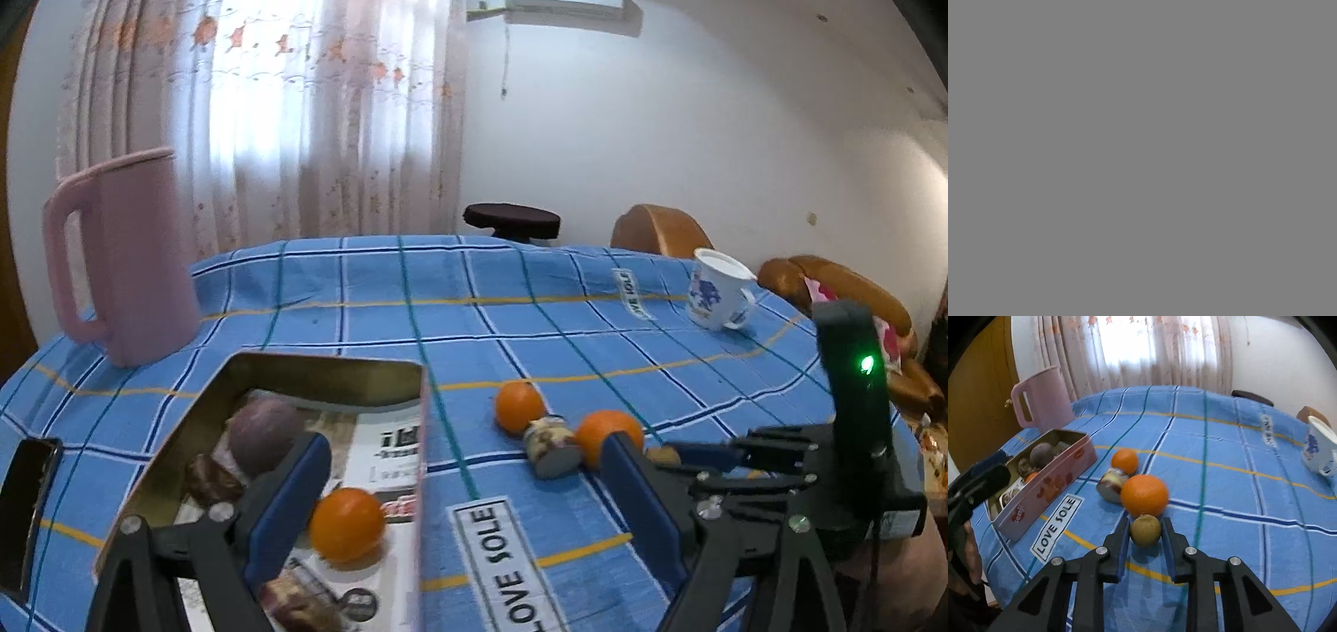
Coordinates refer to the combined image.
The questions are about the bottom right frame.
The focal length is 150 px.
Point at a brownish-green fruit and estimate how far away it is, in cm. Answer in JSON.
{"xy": [1145, 530], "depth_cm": 10.7}
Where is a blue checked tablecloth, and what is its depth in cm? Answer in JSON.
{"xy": [1240, 486], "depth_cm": 16.0}
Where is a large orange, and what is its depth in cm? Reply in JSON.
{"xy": [1144, 495], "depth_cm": 12.8}
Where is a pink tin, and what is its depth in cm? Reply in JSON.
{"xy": [1045, 491], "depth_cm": 17.0}
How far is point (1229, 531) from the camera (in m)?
0.12
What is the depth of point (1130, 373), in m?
1.00
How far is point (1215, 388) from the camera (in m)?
1.54
